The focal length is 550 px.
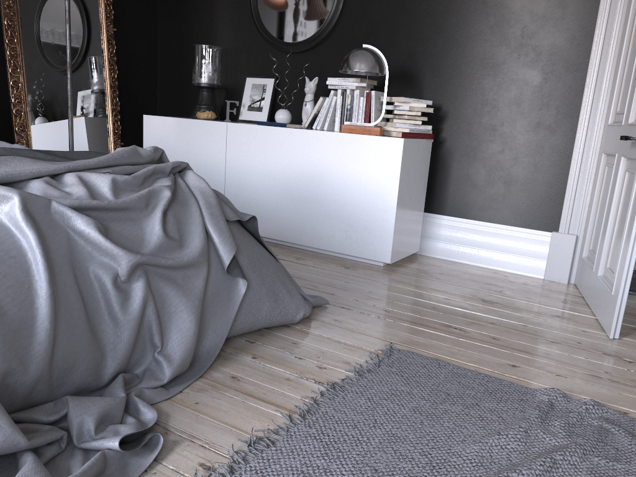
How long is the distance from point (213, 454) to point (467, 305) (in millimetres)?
1949

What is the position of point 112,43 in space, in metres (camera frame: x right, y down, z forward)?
(-1.79, -1.80, 4.81)

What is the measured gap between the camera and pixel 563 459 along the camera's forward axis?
1.67 meters

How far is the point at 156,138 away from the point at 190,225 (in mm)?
2747

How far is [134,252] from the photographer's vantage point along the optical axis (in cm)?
197

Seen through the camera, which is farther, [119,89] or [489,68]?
[119,89]

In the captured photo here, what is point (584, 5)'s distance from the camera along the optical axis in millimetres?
3487

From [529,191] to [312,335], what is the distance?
2141 millimetres

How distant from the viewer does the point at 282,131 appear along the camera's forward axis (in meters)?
4.02

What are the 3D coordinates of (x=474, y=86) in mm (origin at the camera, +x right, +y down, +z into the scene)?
(1114, -1157, 3910)

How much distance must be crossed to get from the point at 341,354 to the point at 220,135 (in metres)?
2.54

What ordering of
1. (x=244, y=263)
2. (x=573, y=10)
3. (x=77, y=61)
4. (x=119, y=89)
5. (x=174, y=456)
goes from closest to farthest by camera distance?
(x=174, y=456) → (x=244, y=263) → (x=573, y=10) → (x=77, y=61) → (x=119, y=89)

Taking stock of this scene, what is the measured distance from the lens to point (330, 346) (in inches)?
95.2

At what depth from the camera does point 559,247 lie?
3.74 metres

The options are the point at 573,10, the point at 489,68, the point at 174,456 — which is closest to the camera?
the point at 174,456

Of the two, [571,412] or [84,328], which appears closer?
[84,328]

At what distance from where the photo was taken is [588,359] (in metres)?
2.50

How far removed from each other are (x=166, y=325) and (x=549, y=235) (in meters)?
2.83

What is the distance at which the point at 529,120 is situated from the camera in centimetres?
376

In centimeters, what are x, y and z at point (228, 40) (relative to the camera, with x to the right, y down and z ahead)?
(-80, -187, 494)

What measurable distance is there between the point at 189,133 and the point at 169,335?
2815 millimetres

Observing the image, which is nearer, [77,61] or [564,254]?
[564,254]

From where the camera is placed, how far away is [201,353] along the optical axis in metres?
2.17
